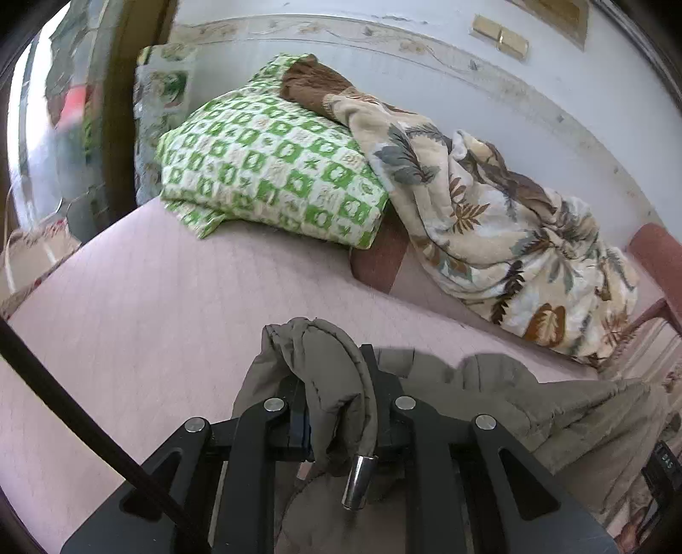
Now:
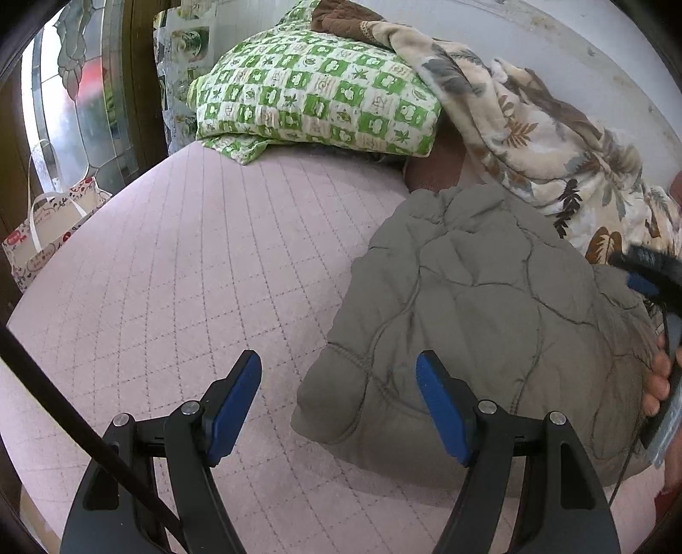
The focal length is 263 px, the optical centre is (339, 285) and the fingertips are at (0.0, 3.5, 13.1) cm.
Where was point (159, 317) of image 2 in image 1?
[124, 393]
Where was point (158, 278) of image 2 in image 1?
[121, 354]
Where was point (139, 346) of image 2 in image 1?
[109, 419]
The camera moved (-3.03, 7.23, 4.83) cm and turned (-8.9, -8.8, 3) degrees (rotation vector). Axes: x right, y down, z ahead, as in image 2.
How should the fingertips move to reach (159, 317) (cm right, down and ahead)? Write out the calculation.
Same point in image 1: (124, 393)
Lens distortion: too large to triangulate
Estimated depth ≈ 22.2 cm
Right of the camera ≈ -18.5 cm
Down from the camera ≈ 3.3 cm
Offset = (right, down, depth) - fingertips = (-18.5, 3.3, 22.2) - (0.0, 3.5, 13.1) = (-18.5, -0.2, 9.1) cm
Between the fingers? no
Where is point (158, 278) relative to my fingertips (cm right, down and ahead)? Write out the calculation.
Same point in image 1: (121, 354)
Lens distortion: too large to triangulate
Estimated depth ≈ 25.4 cm
Right of the camera ≈ -21.2 cm
Down from the camera ≈ -0.7 cm
Offset = (right, down, depth) - fingertips = (-21.2, -0.7, 25.4) - (0.0, 3.5, 13.1) = (-21.2, -4.2, 12.3) cm
Between the fingers? no
